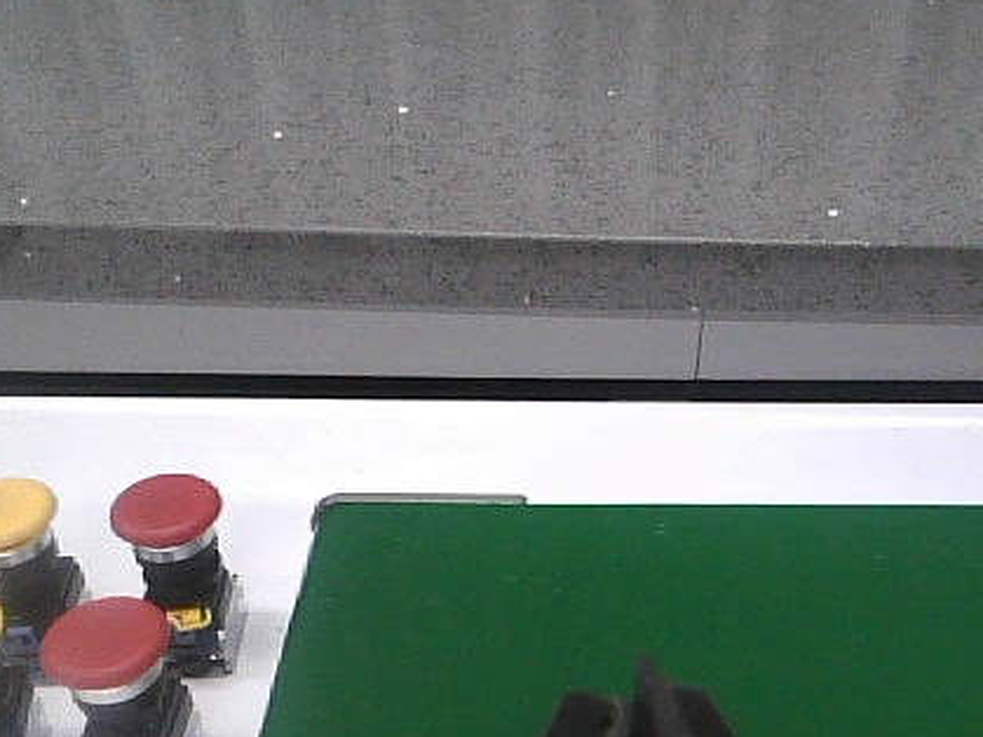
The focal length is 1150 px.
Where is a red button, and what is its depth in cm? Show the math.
Location: (165, 512)
Edge pixels: (111, 511), (219, 511)
Apparent size = 219 - 111 = 108 px
True size ~ 3.7 cm
Depth = focal length * true size / apparent size = 1150 * 3.7 / 108 = 39.4 cm
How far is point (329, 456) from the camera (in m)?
0.564
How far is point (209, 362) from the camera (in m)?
0.595
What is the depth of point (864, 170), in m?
0.616
